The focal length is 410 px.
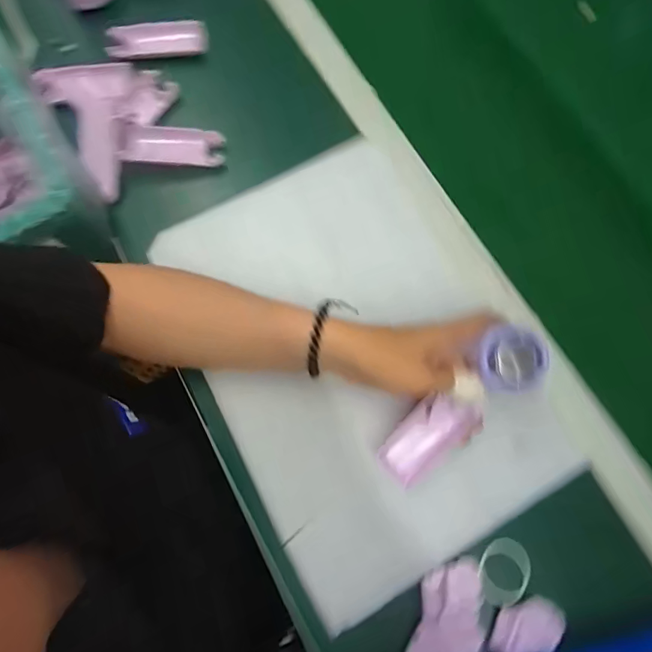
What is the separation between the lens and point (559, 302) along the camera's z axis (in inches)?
26.64

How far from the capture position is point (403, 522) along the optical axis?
0.359 m

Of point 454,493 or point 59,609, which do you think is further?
point 454,493

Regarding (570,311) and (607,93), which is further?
(570,311)

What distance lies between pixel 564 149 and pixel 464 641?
643mm

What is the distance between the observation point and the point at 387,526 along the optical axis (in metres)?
0.360

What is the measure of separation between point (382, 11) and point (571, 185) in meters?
0.939

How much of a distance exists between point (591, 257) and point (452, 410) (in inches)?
18.13

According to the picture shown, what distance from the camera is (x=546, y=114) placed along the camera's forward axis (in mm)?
608

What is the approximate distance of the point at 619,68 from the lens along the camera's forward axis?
0.551 meters

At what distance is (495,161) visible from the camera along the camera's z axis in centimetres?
66.7

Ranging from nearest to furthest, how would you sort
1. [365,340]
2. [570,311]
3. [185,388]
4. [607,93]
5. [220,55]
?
[365,340] < [185,388] < [220,55] < [607,93] < [570,311]

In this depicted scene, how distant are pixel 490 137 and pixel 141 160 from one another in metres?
0.527

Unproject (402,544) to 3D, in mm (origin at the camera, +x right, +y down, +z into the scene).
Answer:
(66, 187, 351)

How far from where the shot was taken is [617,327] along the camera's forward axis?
632mm

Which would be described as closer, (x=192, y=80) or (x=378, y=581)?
(x=378, y=581)

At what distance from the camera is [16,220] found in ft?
1.173

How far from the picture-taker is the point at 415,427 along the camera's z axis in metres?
0.358

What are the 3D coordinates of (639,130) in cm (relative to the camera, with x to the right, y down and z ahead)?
(44.3, -27.6, 57.9)

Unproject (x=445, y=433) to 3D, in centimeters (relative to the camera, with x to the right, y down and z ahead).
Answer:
(10.6, 9.5, 36.3)

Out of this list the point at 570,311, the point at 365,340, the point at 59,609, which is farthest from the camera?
the point at 570,311

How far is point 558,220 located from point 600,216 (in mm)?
57

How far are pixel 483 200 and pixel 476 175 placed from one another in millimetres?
44
